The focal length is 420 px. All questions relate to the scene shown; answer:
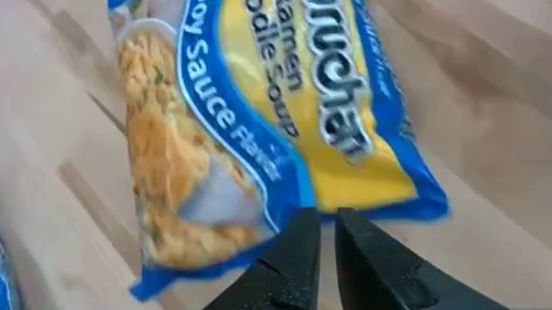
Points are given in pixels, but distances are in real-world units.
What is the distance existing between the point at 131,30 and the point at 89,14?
74 millimetres

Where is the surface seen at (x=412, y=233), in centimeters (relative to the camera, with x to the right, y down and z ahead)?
(5.2, 3.0, 15.5)

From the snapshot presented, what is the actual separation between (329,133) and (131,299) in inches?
5.21

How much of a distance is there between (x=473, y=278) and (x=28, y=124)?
0.779 ft

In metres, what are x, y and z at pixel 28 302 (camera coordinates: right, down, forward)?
(-0.132, 0.079, 0.227)

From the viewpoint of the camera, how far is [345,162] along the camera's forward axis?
13.5cm

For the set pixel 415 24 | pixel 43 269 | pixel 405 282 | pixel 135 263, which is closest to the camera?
pixel 405 282

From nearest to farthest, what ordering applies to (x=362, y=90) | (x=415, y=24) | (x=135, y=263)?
(x=362, y=90)
(x=415, y=24)
(x=135, y=263)

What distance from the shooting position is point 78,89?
0.745 feet

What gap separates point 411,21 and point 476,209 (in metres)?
0.076

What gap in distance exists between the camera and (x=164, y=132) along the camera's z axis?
0.504 ft

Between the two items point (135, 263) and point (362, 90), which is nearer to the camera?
point (362, 90)

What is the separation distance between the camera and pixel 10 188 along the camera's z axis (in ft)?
0.789

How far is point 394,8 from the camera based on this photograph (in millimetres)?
165

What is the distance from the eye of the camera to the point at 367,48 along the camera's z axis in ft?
0.466

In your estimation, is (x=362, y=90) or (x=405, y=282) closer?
(x=405, y=282)

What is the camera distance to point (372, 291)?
0.070 metres

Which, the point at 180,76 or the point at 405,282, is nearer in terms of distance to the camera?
the point at 405,282

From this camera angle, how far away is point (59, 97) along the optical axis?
232mm

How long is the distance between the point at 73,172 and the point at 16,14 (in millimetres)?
108

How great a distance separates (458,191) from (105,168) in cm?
16.6

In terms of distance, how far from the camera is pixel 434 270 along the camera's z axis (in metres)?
0.069

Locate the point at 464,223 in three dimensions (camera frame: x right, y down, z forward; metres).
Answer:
(0.068, 0.025, 0.148)
